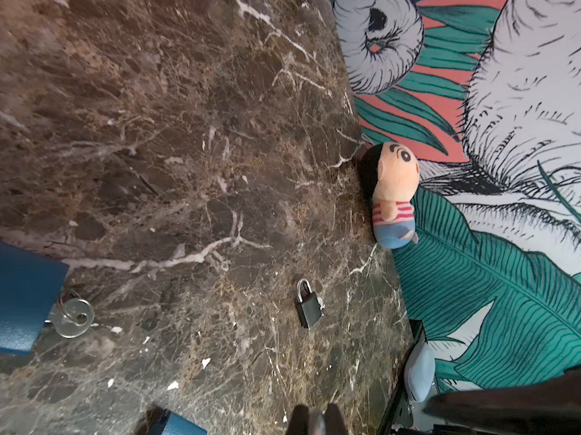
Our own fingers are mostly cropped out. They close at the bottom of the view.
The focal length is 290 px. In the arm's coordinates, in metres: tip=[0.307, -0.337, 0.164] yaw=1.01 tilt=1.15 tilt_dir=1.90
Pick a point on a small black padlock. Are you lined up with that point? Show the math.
Small black padlock: pixel (308, 307)
Spot straight below the gripper: (105, 393)
Offset right in the picture: about 0.185 m
Offset up in the picture: about 0.068 m
Picture right, in the arm's axes = (cos(yaw), sin(yaw)) = (cos(1.01), sin(1.01)) = (0.532, 0.847)
Picture up, in the arm's axes = (-sin(yaw), cos(yaw)) = (-0.847, 0.532)
Move = offset right * picture right + offset up * picture up = 0.185 * (0.532, 0.847) + 0.068 * (-0.847, 0.532) = (0.041, 0.193) m
Goal = tip + move = (0.307, -0.337) + (0.041, 0.193) = (0.348, -0.144) m
Distance to move = sqrt(0.041^2 + 0.193^2) = 0.197 m
Lined up (within 0.02 m)? 0.197 >= 0.02, so no
